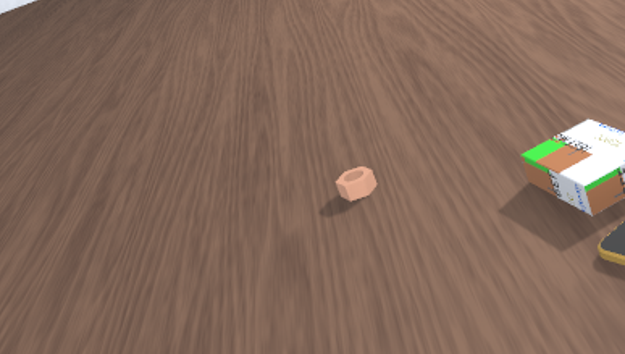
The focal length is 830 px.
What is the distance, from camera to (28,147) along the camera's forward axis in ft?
4.651

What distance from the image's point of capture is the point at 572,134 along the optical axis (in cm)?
68.4

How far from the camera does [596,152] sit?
64.3 cm

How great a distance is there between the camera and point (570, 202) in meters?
0.643

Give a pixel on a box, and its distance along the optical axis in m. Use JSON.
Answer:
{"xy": [593, 165], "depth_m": 0.628}

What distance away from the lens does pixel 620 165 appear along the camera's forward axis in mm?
614

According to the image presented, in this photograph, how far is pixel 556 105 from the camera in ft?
2.660

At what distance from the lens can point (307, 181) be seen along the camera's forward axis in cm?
87.3

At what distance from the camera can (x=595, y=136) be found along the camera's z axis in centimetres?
66.7

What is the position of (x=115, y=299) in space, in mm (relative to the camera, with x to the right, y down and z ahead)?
(-180, 111, 798)

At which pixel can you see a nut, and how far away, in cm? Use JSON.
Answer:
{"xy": [356, 183], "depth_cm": 78.7}
